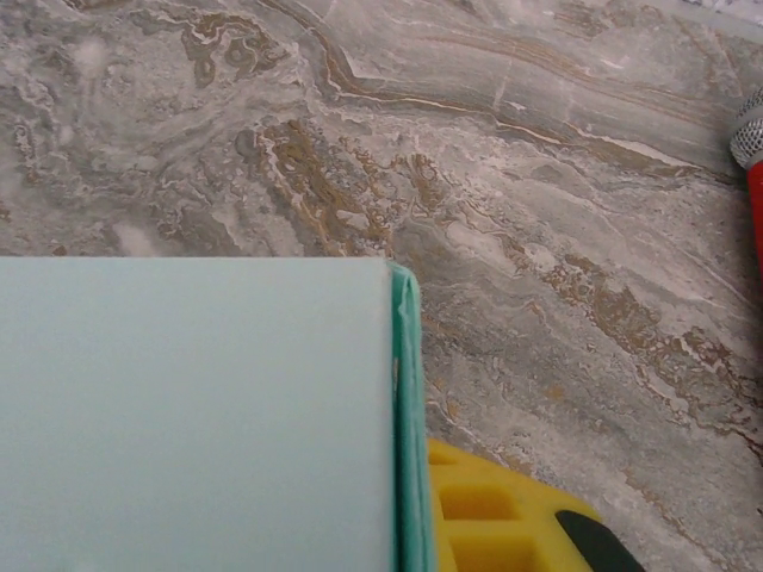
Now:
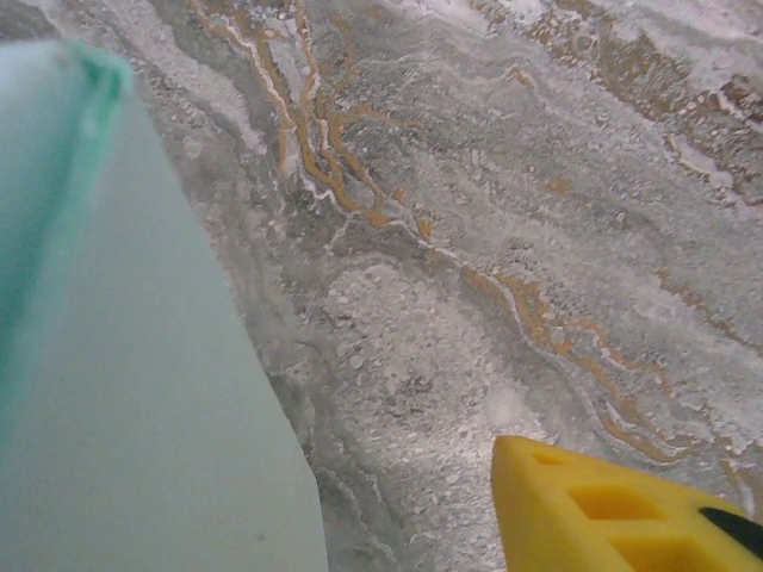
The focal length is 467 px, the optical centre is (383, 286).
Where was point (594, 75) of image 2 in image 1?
[588, 314]
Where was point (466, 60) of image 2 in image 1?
[498, 292]
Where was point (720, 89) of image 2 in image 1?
[682, 336]
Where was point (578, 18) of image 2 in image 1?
[580, 272]
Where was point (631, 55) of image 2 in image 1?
[616, 302]
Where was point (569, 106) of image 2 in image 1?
[568, 334]
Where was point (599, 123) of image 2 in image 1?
[588, 349]
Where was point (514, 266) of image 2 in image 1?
[514, 448]
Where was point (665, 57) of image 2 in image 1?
[642, 307]
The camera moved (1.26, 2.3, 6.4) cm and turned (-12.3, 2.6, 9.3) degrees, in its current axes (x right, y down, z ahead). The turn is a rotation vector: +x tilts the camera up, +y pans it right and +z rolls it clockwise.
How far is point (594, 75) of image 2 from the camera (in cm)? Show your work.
In image 1: (588, 314)
Lens distortion: small
With the camera's turn undone = (588, 314) rotated by (12.3, -2.6, -9.3) degrees = (560, 182)
Parallax in y = 182 − 75 = 107 px
Pixels from centre = 182 − 286 = -104 px
Depth = (focal length × move down − pixels from centre × move ahead) ÷ parallax = (467 × 2.3 − (-104) × 6.4) ÷ 107 = (1074.1 − (-665.6)) ÷ 107 = 1739.7 ÷ 107 = 16.3 cm
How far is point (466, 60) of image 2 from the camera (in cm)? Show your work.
In image 1: (498, 292)
Lens distortion: small
With the camera's turn undone = (498, 292) rotated by (12.3, -2.6, -9.3) degrees = (470, 174)
Parallax in y = 174 − 60 = 114 px
Pixels from centre = 174 − 286 = -112 px
Depth = (focal length × move down − pixels from centre × move ahead) ÷ parallax = (467 × 2.3 − (-112) × 6.4) ÷ 114 = (1074.1 − (-716.8)) ÷ 114 = 1790.9 ÷ 114 = 15.7 cm
